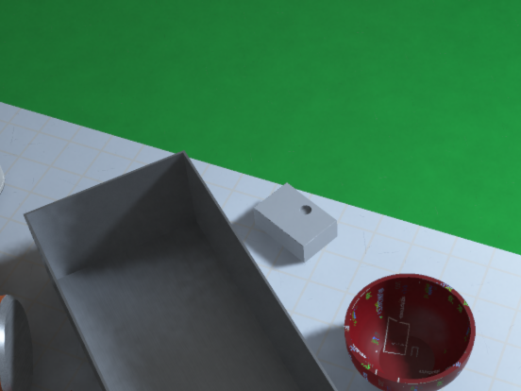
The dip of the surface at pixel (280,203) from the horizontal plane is 0°.
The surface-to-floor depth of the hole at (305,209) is 0.5 cm.
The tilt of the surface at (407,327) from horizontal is 38°.
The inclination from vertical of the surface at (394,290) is 9°.
